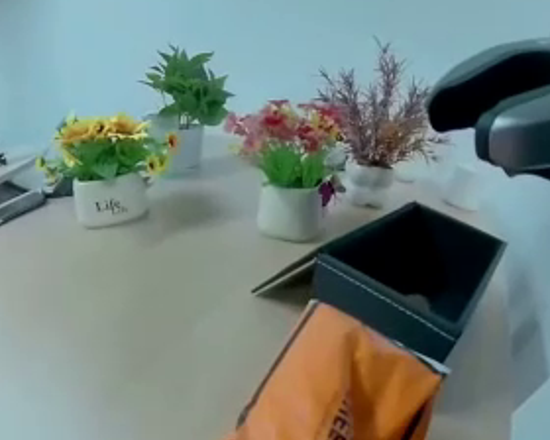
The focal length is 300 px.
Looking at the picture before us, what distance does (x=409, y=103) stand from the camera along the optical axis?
50.2 centimetres

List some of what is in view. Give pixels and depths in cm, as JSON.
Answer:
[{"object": "box", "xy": [419, 270], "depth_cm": 36.3}]

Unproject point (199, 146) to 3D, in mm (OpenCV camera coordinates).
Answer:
(-192, -193, 782)

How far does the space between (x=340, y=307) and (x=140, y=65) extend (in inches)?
59.42

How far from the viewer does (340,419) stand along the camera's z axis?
0.085 metres

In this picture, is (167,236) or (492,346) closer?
(492,346)

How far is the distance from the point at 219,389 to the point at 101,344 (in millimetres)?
135

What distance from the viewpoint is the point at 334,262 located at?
225mm

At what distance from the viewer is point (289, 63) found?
0.964 metres

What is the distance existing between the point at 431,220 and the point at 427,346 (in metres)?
0.212

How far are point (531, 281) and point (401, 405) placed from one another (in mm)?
953

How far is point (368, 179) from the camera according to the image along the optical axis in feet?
1.835

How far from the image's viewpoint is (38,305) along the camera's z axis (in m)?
0.303

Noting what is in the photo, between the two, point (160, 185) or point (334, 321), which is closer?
point (334, 321)

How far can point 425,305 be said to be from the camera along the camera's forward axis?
326 millimetres

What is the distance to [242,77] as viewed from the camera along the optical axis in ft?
3.513

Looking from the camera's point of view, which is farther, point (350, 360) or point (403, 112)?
point (403, 112)

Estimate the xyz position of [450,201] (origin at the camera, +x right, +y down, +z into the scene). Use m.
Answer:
(0.407, -0.062, 0.648)
